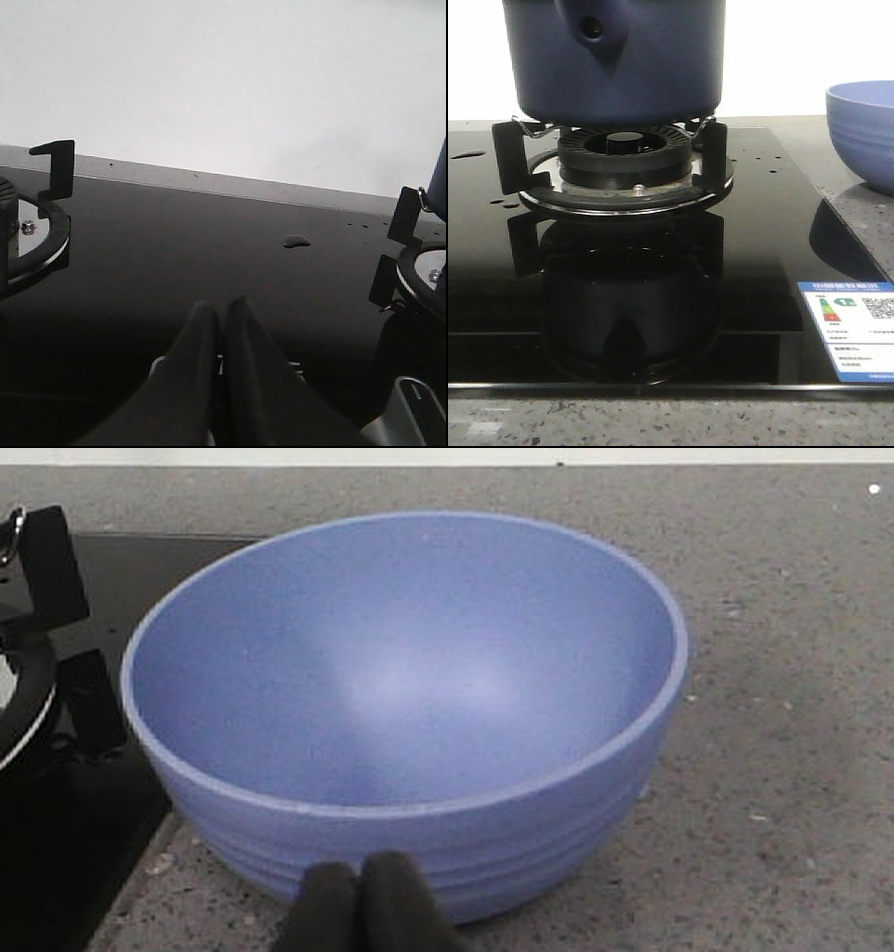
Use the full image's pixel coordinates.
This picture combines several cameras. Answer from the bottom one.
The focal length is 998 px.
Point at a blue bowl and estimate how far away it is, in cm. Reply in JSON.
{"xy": [402, 709], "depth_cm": 33.1}
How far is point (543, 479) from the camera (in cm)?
51.3
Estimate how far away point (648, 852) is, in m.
0.286
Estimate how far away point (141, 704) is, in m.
0.253
